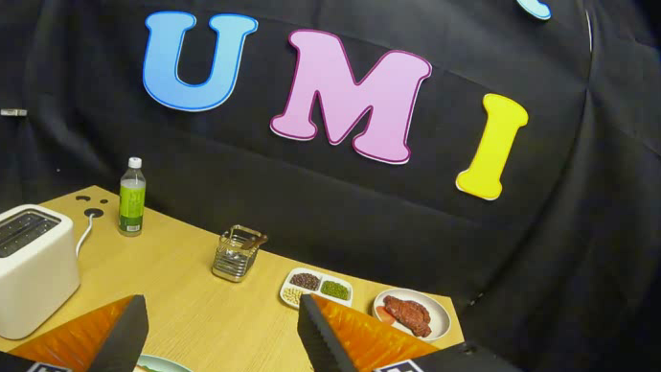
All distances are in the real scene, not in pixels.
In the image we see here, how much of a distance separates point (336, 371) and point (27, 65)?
125.8cm

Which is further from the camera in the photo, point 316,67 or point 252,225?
point 252,225

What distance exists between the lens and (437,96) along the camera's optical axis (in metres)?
0.712

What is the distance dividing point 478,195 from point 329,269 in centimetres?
46.6

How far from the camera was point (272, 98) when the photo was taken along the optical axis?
0.724 meters

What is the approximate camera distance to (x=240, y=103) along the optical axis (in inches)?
28.67

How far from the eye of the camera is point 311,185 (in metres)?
0.780

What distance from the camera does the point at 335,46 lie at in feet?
2.245

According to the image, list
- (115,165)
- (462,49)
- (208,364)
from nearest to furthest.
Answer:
(208,364) → (462,49) → (115,165)

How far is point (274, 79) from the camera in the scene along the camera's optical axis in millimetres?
711

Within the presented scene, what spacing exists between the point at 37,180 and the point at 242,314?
97.5 cm

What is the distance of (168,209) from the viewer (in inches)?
32.11

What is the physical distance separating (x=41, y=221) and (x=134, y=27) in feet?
2.329

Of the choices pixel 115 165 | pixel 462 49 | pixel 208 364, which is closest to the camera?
pixel 208 364

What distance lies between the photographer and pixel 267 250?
32.77 inches

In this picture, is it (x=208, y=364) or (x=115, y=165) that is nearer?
(x=208, y=364)

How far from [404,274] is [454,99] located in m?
0.535

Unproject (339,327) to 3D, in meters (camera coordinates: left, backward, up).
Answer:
(-0.008, -0.117, -0.065)

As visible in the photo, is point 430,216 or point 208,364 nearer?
point 208,364

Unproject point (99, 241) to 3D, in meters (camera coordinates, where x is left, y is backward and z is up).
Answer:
(0.495, -0.543, -0.150)

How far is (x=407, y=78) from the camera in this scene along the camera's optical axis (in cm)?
70.1

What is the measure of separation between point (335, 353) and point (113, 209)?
82.9cm

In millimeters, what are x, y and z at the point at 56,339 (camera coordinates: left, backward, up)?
(92, -69, -70)
